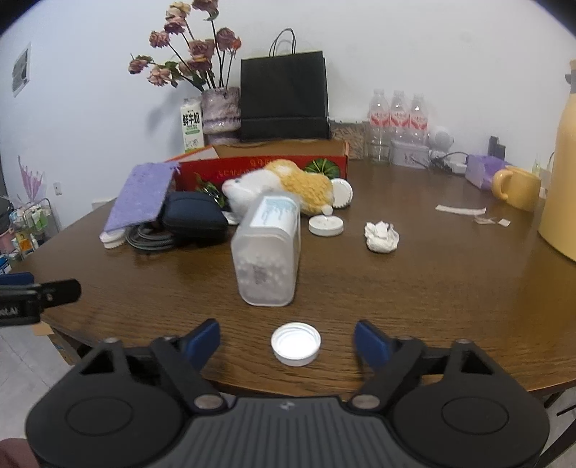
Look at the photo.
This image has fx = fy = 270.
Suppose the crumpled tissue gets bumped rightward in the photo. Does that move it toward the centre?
no
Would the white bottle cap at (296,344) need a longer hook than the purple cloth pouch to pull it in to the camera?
no
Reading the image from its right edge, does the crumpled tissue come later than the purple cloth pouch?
no
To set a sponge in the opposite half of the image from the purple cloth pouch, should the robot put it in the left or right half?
right
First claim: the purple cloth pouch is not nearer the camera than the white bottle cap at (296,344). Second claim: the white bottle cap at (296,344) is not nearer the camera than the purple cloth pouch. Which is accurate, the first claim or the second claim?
the first claim
